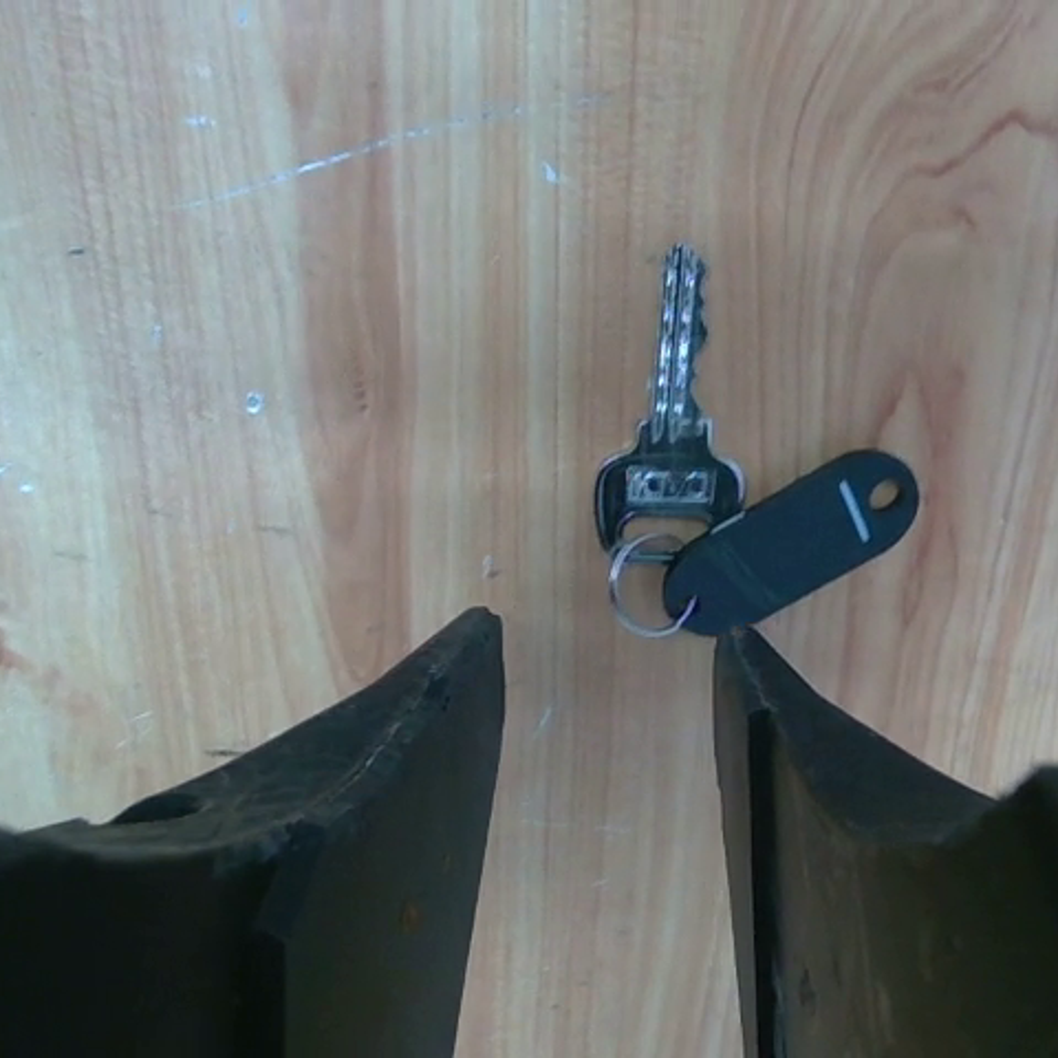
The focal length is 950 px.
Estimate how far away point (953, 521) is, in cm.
17.3
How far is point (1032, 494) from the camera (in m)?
0.173
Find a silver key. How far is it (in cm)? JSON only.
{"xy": [668, 479], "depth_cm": 15.8}
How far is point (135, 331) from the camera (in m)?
0.138
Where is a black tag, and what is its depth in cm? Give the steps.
Location: (825, 527)
Endpoints: (668, 612), (910, 477)
Span in the image = √((910 − 668)² + (612 − 477)²) = 277 px
Real span ≈ 4.8 cm
Distance = focal length × real span / span in the image = 950 × 4.8 / 277 = 16.5 cm
